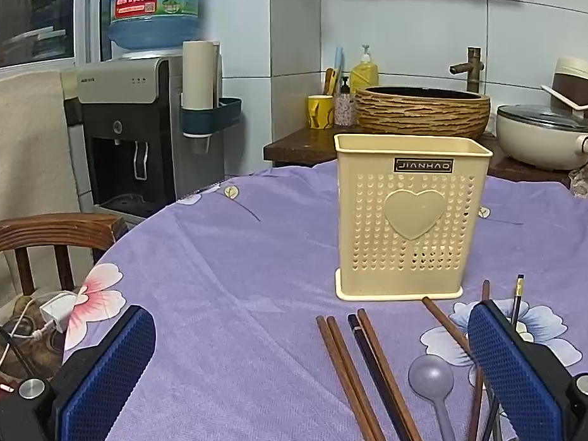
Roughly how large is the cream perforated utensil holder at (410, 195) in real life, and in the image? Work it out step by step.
Real size ≈ 16.6 cm
Edge pixels: (413, 136), (413, 298)
Apparent size = 298 - 136 = 162 px
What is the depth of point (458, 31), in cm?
117.6
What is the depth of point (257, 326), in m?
0.340
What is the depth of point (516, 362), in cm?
7.9
